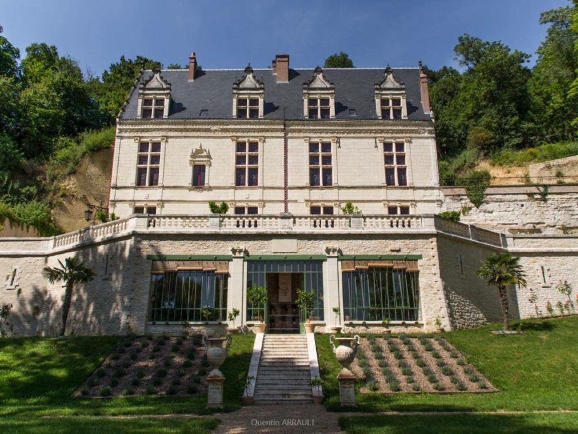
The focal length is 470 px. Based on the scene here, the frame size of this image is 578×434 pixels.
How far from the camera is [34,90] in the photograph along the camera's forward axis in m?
33.5

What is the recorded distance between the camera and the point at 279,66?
94.7ft

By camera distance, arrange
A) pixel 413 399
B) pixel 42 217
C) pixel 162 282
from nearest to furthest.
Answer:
pixel 413 399, pixel 162 282, pixel 42 217

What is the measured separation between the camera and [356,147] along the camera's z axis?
82.1 ft

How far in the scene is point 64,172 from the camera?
94.1 ft

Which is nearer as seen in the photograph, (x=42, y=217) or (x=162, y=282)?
(x=162, y=282)

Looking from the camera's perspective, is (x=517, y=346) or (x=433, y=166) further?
(x=433, y=166)

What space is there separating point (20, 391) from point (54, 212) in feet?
56.7

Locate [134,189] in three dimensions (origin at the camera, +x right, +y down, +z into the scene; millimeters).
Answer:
(-7893, -1422, 23869)

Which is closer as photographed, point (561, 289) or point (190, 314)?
point (190, 314)

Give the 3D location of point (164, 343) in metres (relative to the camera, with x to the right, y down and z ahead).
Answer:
(-3.94, 3.97, 14.72)

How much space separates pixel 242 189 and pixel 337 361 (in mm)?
12704

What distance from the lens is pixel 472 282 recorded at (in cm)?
1809

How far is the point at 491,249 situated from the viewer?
19468mm

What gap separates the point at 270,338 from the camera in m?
14.9

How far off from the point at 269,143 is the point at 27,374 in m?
16.0

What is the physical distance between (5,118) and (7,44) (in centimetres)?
1133

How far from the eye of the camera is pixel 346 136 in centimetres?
2518

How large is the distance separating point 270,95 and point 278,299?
1366cm

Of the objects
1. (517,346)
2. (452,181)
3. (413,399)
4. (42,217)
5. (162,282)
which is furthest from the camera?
(452,181)

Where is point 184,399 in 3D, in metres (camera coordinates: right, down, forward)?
(-2.47, 4.29, 10.98)

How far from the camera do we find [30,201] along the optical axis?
2627 cm

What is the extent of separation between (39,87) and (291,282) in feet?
87.4
